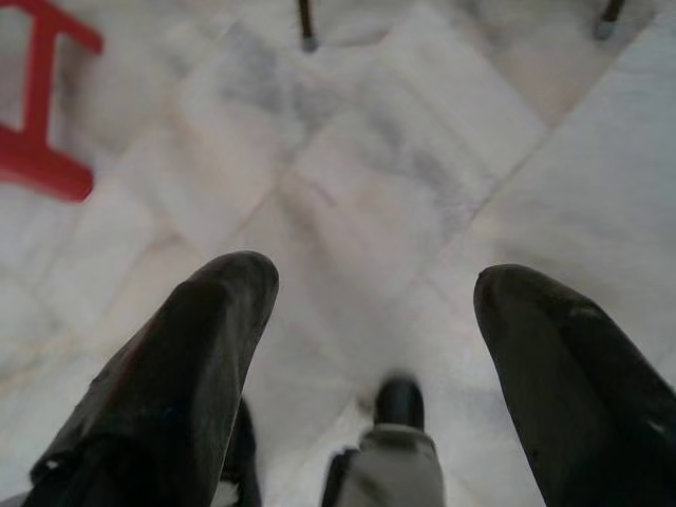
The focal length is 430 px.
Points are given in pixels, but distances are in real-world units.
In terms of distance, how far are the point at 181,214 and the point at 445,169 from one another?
17.79 inches

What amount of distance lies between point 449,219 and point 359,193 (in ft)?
0.48

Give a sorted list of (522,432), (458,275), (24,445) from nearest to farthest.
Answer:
(522,432) → (458,275) → (24,445)

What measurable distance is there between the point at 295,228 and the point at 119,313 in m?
0.33

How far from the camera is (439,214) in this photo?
652 millimetres

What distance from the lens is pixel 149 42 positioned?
0.83 metres

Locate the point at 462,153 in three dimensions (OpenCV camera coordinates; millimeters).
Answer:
(191, -149, 664)

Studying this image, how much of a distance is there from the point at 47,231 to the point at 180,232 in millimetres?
276

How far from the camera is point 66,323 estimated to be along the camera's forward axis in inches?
28.48

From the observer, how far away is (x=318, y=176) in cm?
69.2

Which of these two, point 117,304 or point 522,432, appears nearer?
point 522,432

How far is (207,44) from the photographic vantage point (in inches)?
31.37

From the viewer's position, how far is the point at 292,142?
709 millimetres

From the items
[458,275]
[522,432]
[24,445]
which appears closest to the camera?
[522,432]

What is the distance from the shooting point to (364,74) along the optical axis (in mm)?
705

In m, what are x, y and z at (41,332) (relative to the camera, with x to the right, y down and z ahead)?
(-0.525, 0.148, 0.730)

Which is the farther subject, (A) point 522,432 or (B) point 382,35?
(B) point 382,35

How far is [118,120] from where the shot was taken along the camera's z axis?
32.36 inches

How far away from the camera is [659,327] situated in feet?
1.93

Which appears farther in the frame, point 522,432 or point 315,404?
point 315,404

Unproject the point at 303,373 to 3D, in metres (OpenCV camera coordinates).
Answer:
(-0.057, 0.193, 0.647)

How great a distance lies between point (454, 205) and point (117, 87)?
69.9 cm

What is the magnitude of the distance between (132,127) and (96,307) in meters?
0.35
